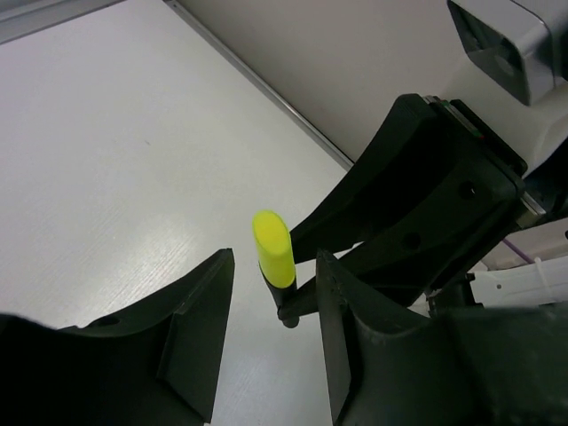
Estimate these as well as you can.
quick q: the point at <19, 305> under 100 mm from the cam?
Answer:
no
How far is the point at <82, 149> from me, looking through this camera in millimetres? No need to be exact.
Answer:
Looking through the camera, the point at <82, 149> is about 458 mm away.
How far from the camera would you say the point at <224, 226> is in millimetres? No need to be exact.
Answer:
Relative to the camera, the point at <224, 226> sits at a depth of 525 mm.
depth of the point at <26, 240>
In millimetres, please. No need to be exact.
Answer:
Seen from the camera, the point at <26, 240> lies at a depth of 382 mm.
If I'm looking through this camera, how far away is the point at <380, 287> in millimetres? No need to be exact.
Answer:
In camera coordinates, the point at <380, 287> has a depth of 178 mm.
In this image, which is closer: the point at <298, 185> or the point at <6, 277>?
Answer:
In the depth comparison of the point at <298, 185> and the point at <6, 277>, the closer one is the point at <6, 277>.
